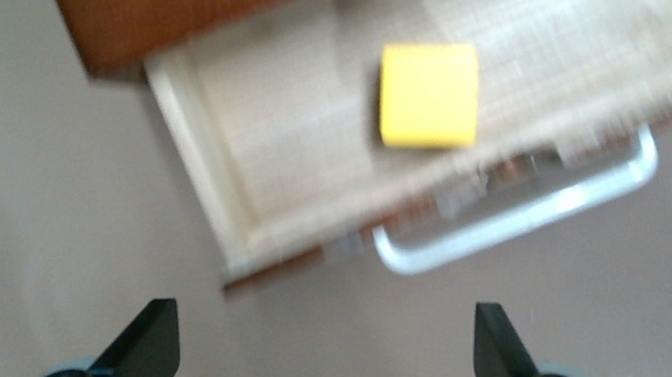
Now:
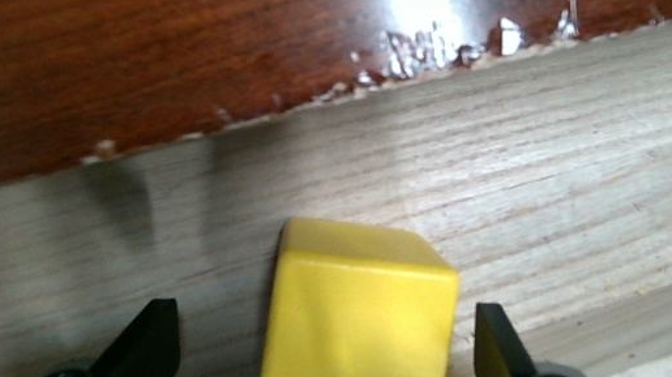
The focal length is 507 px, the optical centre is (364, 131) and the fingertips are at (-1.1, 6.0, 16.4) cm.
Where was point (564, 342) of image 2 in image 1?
[564, 106]
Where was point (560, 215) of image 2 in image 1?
[550, 41]
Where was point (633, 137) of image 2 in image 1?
out of view
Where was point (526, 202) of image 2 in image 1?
[526, 31]
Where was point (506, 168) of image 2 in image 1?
[509, 11]
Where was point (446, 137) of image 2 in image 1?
out of view
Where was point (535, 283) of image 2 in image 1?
[542, 86]
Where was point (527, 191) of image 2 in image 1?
[526, 24]
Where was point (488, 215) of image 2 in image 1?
[503, 41]
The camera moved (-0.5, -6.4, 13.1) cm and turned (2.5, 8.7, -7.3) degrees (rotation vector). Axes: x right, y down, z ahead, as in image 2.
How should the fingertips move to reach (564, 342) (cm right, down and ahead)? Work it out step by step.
Match in image 1: (564, 106)
Lens distortion: small
Corrected for the turn = (564, 106) rotated by (-2.5, -8.7, 7.3) degrees = (480, 148)
Parallax in y = 148 − 342 = -194 px
Pixels from centre = 148 − 131 = 17 px
Depth = (focal length × move down − pixels from centre × move ahead) ÷ parallax = (507 × (-6.4) − 17 × 13.1) ÷ (-194) = (-3244.8 − 222.7) ÷ (-194) = -3467.5 ÷ (-194) = 17.9 cm
Right of the camera = (x − centre x) × depth ÷ focal length = (564 − 364) × 17.9 ÷ 507 = 7.1 cm
Down from the camera = (y − centre y) × depth ÷ focal length = (342 − 131) × 17.9 ÷ 507 = 7.4 cm
Offset = (right, down, depth) − fingertips = (7.1, 7.4, 17.9) − (-1.1, 6.0, 16.4) = (8.2, 1.4, 1.5) cm
Between the fingers? no
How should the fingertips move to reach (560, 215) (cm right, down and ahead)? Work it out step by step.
Match in image 1: (550, 41)
Lens distortion: small
Corrected for the turn = (550, 41) rotated by (-2.5, -8.7, 7.3) degrees = (474, 85)
Parallax in y = 85 − 215 = -130 px
Pixels from centre = 85 − 131 = -46 px
Depth = (focal length × move down − pixels from centre × move ahead) ÷ parallax = (507 × (-6.4) − (-46) × 13.1) ÷ (-130) = (-3244.8 − (-602.6)) ÷ (-130) = -2642.2 ÷ (-130) = 20.3 cm
Right of the camera = (x − centre x) × depth ÷ focal length = (560 − 364) × 20.3 ÷ 507 = 7.8 cm
Down from the camera = (y − centre y) × depth ÷ focal length = (215 − 131) × 20.3 ÷ 507 = 3.4 cm
Offset = (right, down, depth) − fingertips = (7.8, 3.4, 20.3) − (-1.1, 6.0, 16.4) = (8.9, -2.6, 3.9) cm
Between the fingers? no
